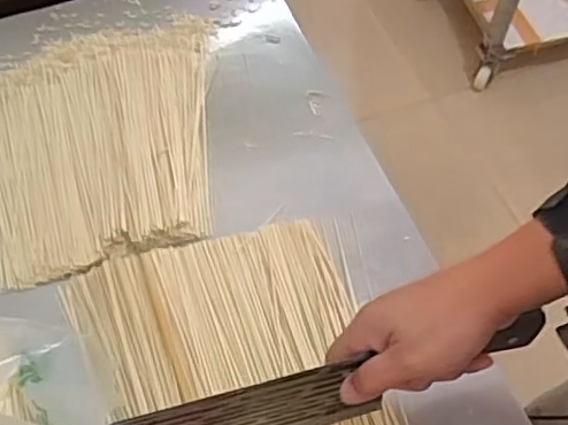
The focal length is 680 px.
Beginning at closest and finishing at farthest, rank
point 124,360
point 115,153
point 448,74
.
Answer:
point 124,360, point 115,153, point 448,74

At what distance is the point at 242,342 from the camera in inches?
23.59

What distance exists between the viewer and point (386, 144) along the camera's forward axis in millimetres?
1644

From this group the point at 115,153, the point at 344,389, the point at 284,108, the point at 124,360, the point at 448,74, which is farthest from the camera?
the point at 448,74

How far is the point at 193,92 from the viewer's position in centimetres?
77.2

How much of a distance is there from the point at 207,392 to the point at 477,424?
39.0 centimetres

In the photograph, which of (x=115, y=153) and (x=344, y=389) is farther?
(x=115, y=153)

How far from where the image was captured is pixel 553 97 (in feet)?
5.901

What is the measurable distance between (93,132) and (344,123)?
27.3cm

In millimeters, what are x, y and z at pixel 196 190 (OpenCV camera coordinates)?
(-91, -22, 701)

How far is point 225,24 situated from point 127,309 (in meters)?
0.394

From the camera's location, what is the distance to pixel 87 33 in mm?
833

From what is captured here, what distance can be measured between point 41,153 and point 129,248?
15.4cm

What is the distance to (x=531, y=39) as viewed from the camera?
69.24 inches

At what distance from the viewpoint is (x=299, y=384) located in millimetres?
454

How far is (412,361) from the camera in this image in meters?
0.418

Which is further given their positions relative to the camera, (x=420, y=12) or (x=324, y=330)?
(x=420, y=12)

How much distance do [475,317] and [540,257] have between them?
51mm

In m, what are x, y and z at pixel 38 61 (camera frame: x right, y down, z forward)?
(-0.285, -0.173, 0.804)

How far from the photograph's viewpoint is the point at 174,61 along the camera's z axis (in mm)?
806

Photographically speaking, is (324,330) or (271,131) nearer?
(324,330)

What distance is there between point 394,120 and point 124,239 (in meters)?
1.134

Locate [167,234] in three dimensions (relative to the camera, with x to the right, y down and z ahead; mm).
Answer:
(-116, 23, 669)
